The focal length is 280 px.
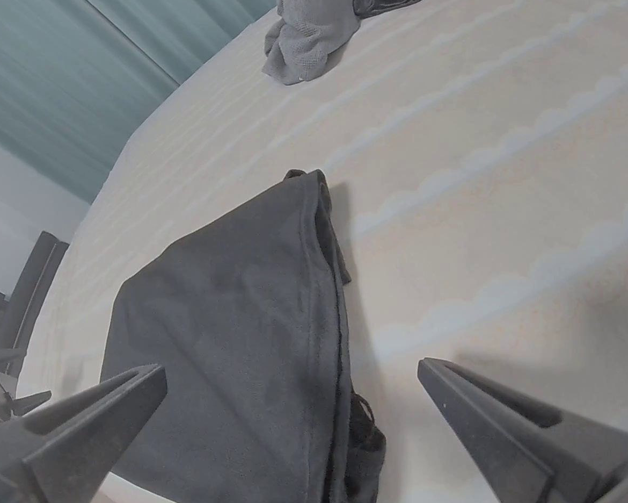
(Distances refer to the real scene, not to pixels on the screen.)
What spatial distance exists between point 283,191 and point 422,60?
0.186 meters

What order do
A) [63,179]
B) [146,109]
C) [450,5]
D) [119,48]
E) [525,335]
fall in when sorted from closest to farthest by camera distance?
[525,335]
[450,5]
[119,48]
[146,109]
[63,179]

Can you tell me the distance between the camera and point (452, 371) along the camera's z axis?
8.3 centimetres

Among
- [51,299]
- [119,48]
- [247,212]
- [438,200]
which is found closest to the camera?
[438,200]

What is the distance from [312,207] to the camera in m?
0.173

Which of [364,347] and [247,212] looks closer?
[364,347]

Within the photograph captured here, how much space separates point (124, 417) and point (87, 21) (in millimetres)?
1929

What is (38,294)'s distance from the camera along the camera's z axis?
157.2 centimetres

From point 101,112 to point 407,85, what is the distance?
2.031 metres

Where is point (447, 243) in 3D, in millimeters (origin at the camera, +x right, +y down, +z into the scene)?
(72, -4, 144)

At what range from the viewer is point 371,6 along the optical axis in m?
0.311

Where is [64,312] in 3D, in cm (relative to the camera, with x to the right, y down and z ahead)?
(-58.7, 15.9, 50.3)

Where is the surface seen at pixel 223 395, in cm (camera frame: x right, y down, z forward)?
(-5.5, 9.2, 16.0)

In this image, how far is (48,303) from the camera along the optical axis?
685 mm

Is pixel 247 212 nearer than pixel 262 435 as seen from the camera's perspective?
No

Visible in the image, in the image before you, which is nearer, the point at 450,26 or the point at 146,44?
the point at 450,26

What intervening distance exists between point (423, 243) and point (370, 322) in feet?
0.170

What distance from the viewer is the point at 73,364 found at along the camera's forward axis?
1.145ft

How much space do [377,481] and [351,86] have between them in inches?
12.38

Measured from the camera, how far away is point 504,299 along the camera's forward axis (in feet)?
0.382

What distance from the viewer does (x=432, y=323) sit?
0.131 metres

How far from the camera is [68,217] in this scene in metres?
1.897

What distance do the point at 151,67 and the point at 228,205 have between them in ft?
5.262
